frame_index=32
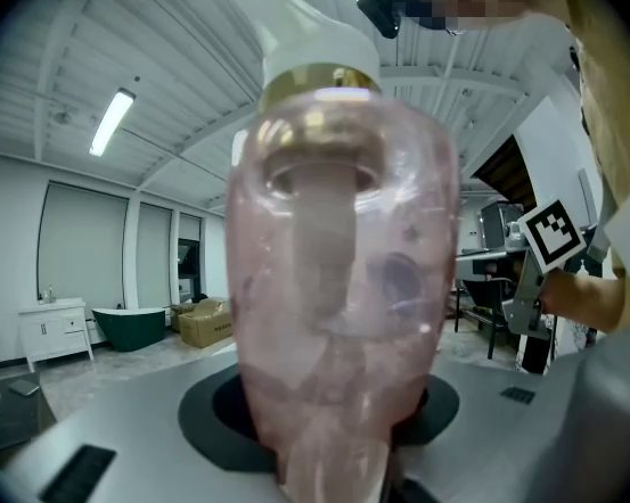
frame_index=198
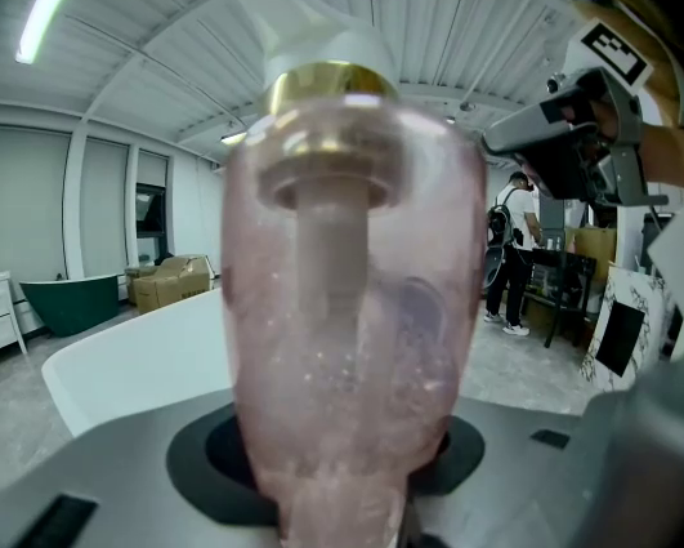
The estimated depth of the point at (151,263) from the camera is 7.0 feet.
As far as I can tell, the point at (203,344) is 2.1 feet from the camera.
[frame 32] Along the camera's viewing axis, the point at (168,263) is 9.8 feet out.
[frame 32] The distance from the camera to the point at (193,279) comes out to 12.2 feet.
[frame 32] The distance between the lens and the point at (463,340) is 5.8 feet.
